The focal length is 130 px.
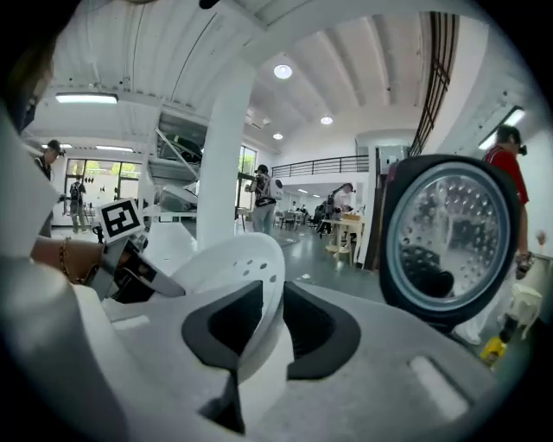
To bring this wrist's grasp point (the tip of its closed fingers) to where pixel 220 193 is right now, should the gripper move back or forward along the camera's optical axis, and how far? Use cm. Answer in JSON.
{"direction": "forward", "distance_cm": 83.6}

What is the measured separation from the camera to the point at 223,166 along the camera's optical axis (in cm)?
92.7

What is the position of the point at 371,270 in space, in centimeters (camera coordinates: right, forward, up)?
(153.3, 168.3, -82.9)

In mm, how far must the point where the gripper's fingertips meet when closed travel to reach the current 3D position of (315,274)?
1840

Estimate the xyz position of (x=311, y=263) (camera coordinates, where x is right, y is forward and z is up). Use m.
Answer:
(0.619, 2.044, -0.760)

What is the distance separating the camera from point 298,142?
240.10 inches

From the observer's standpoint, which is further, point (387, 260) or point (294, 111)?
point (294, 111)

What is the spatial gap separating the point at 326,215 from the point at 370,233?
0.94 m

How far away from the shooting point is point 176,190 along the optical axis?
956 mm

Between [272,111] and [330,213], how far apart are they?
5308 mm

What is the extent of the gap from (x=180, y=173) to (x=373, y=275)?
2815mm

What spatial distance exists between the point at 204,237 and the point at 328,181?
18.022 feet

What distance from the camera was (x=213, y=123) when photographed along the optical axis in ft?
2.83

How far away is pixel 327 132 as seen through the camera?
16.819 ft

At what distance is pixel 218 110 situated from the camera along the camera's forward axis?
844 mm

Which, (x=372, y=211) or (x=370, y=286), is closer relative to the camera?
(x=370, y=286)

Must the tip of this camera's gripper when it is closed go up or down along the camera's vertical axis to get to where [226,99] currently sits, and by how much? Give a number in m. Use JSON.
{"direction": "up", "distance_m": 1.057}

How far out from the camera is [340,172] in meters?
4.89

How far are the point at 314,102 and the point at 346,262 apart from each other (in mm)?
5765

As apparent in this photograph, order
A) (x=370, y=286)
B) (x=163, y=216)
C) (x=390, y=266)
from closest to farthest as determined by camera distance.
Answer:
(x=390, y=266) → (x=163, y=216) → (x=370, y=286)

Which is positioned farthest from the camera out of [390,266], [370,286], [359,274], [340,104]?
[340,104]

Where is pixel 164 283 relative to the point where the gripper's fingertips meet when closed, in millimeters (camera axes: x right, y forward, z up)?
(-148, 35, -41)

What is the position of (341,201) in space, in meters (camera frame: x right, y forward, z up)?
(1.359, 2.440, 0.326)

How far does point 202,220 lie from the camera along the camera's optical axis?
0.89 m

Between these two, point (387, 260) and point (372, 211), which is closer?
point (387, 260)

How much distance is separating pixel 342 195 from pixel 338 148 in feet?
12.53

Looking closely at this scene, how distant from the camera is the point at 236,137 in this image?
951mm
